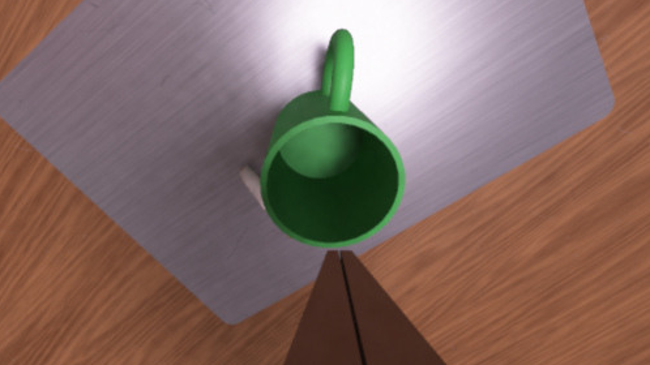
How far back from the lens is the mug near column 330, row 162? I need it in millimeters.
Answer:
Close to 226 mm.
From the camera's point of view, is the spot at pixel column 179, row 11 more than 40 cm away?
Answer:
No
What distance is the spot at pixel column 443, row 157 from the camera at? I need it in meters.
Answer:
It's 0.237 m away.
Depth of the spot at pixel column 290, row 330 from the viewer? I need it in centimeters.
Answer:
The camera is 30.0 cm from the spot at pixel column 290, row 330.
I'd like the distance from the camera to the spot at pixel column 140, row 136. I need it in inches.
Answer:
It's roughly 8.2 in from the lens.
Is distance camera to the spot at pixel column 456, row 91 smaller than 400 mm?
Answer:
Yes
